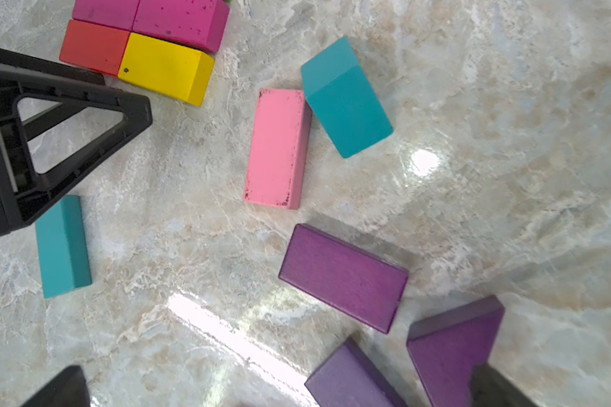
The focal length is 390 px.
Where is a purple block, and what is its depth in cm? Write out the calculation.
Position in the image: (333, 271)
Edge pixels: (286, 252), (398, 303)
Apparent span = √((398 − 286)² + (303 − 252)²) = 123 px
Physical span ≈ 5.9 cm
Depth = focal length × physical span ÷ apparent span = 390 × 5.9 ÷ 123 = 18.7 cm
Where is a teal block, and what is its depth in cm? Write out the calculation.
Position in the image: (60, 230)
Edge pixels: (38, 249), (85, 242)
Apparent span = √((85 − 38)² + (249 − 242)²) = 48 px
Physical span ≈ 3.2 cm
Depth = focal length × physical span ÷ apparent span = 390 × 3.2 ÷ 48 = 26.0 cm
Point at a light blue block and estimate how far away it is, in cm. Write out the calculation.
Position in the image: (341, 97)
Edge pixels: (319, 53), (366, 147)
Apparent span = √((366 − 319)² + (147 − 53)²) = 105 px
Physical span ≈ 5.4 cm
Depth = focal length × physical span ÷ apparent span = 390 × 5.4 ÷ 105 = 20.1 cm
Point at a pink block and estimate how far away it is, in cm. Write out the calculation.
Position in the image: (283, 114)
Edge pixels: (251, 144), (306, 151)
Apparent span = √((306 − 251)² + (151 − 144)²) = 55 px
Physical span ≈ 3.1 cm
Depth = focal length × physical span ÷ apparent span = 390 × 3.1 ÷ 55 = 22.0 cm
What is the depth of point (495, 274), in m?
0.179
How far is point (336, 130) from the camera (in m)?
0.201
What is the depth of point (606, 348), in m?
0.162
